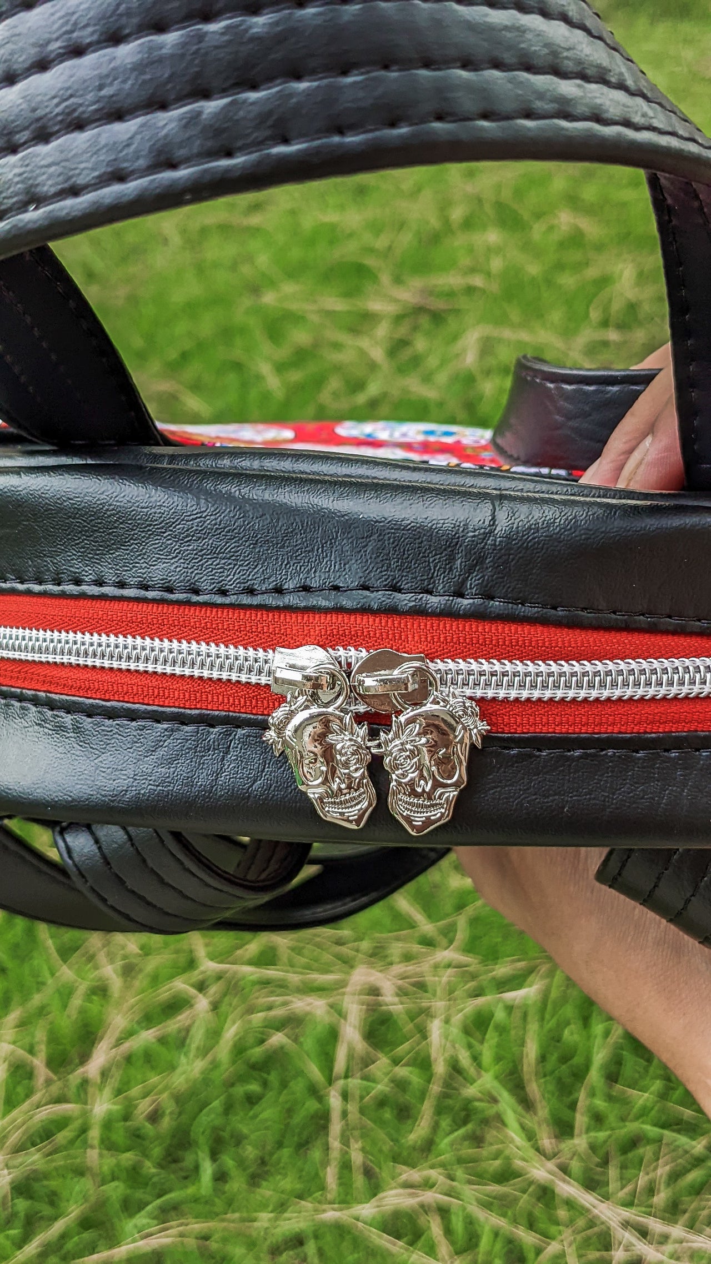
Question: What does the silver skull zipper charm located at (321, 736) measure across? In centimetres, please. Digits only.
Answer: 2.0

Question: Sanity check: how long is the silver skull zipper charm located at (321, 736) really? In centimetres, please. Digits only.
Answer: 3.9

